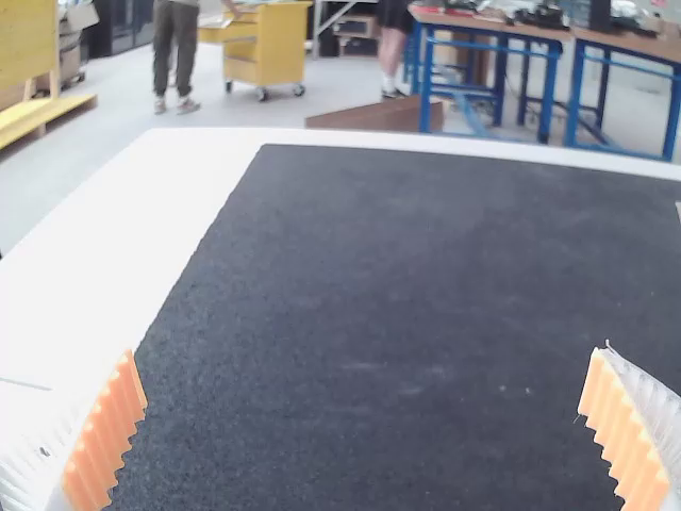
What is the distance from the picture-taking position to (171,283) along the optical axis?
1.760 feet

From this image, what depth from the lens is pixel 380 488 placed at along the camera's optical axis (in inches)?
13.13

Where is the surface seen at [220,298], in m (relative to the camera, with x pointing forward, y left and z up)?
(0.517, 0.132, -0.029)

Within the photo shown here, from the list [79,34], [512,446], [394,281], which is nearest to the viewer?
[512,446]

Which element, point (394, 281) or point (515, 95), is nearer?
point (394, 281)

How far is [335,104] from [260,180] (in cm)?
398.2

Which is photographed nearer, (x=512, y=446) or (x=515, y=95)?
(x=512, y=446)

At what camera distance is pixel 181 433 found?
361 millimetres

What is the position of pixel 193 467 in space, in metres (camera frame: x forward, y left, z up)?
(0.335, 0.109, -0.126)

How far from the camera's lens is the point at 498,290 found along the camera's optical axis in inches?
21.95

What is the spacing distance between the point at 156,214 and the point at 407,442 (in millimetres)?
461

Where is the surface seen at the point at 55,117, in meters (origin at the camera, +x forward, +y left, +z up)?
(4.166, 2.636, 1.259)

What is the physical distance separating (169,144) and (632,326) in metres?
0.79

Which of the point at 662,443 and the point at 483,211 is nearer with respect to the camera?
the point at 662,443

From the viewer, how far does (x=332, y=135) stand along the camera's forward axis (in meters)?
1.02

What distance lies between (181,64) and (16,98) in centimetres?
194.6

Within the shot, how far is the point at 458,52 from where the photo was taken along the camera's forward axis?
513.2 centimetres

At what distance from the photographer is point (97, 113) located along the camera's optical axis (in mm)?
4283

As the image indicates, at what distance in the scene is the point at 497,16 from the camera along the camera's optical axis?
9.595ft

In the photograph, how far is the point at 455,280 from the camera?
572 mm

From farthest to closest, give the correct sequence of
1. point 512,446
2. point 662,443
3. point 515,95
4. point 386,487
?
point 515,95, point 512,446, point 386,487, point 662,443

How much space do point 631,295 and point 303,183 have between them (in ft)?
1.48

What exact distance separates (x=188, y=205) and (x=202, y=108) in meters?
3.98
